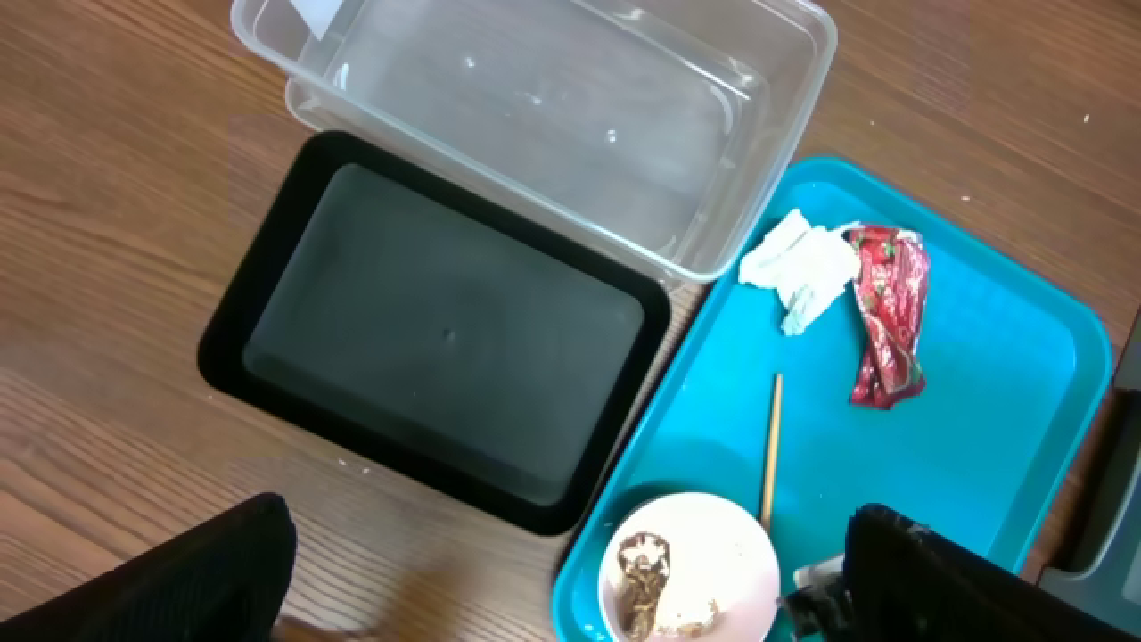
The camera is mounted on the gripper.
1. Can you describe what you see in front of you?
A wooden surface holds a clear plastic container, an empty black tray and a bright blue tray. The blue tray contains a crumpled white tissue, a red wrapper, a thin wooden stick and a whitish round dish or cup with brown residue in it. Two dark gripper fingers reach in from the bottom of the view.
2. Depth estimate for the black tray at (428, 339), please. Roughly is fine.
41 cm
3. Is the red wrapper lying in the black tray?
No, it's in the blue tray.
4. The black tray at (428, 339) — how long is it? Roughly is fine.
28 cm
